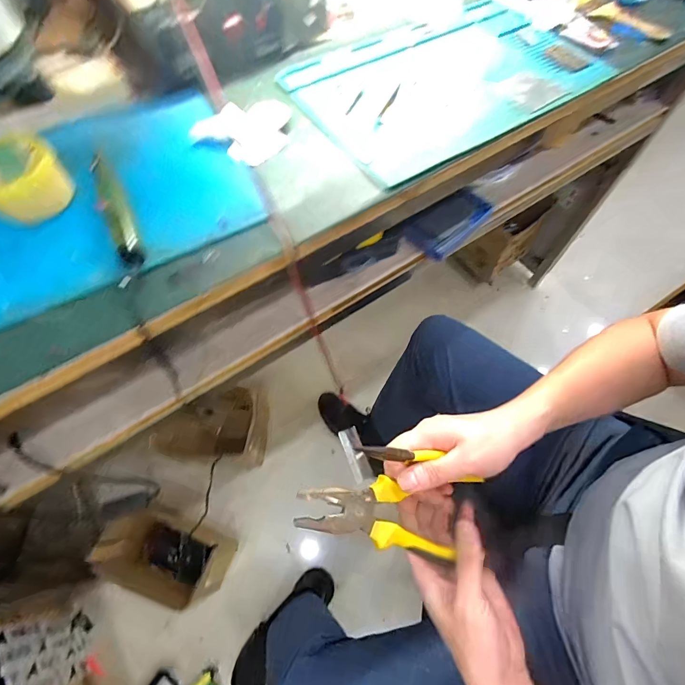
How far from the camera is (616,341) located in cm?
36.8

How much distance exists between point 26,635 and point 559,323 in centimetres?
155.2

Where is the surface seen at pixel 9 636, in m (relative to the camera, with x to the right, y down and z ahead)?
(-0.602, 0.534, 0.688)

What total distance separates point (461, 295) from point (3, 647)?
1297mm

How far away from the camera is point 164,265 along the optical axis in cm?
33.8

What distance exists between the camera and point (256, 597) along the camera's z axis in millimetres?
881

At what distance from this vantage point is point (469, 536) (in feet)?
0.98

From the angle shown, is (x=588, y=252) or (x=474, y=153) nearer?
(x=474, y=153)

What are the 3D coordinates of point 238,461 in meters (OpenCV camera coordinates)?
(-0.265, 0.309, 0.949)

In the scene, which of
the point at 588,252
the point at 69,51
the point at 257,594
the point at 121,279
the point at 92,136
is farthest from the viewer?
the point at 588,252

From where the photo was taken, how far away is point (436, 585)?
301mm

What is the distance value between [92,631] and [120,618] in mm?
118

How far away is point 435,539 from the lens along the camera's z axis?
0.35 metres

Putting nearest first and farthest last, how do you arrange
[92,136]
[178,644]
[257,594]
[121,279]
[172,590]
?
[121,279] → [92,136] → [172,590] → [178,644] → [257,594]

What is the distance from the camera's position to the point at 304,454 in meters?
1.02

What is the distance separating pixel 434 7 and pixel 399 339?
0.78 meters

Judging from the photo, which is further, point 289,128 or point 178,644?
point 178,644

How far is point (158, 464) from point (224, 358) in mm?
642

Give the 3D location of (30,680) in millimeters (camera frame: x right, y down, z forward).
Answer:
(-560, 608, 680)

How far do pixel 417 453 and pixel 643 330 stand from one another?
0.29 meters

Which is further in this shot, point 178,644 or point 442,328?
point 178,644

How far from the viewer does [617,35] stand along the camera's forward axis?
48.0 centimetres

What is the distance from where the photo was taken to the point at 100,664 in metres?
0.82
